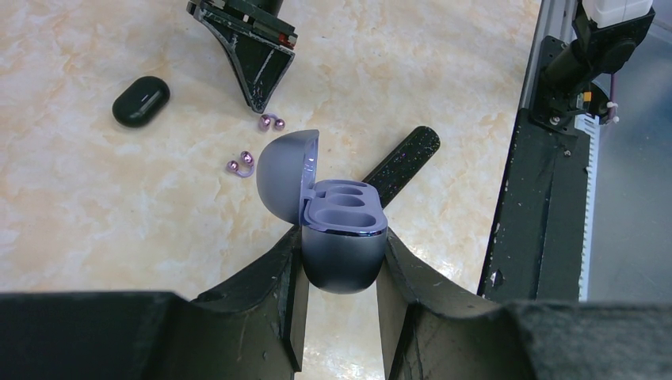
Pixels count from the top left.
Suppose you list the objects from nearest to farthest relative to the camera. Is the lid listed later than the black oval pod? no
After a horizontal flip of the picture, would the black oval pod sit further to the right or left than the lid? right
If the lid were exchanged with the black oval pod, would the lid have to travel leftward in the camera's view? yes
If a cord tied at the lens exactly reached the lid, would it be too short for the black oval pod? yes
